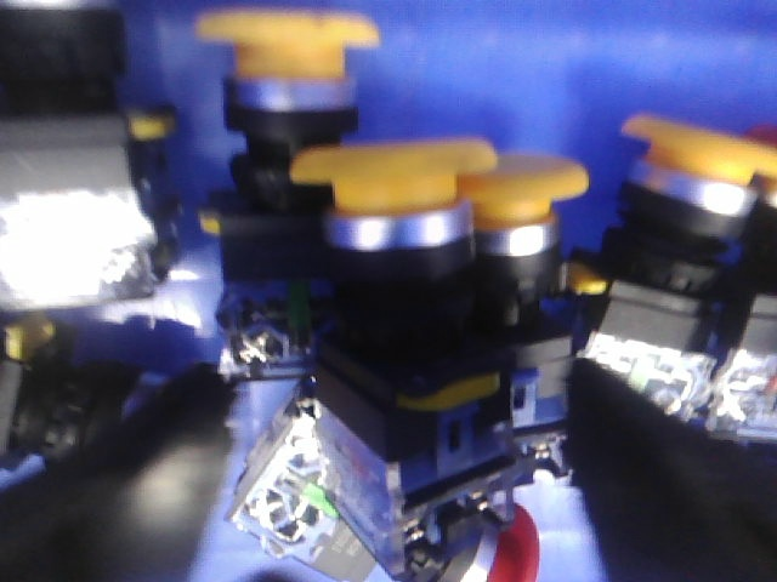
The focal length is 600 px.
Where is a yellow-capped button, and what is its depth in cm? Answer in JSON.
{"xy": [386, 178], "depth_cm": 9.9}
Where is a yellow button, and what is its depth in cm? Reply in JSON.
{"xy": [699, 152], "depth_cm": 12.9}
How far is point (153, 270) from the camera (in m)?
0.12
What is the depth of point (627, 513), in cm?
9.2
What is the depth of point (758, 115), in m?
0.15
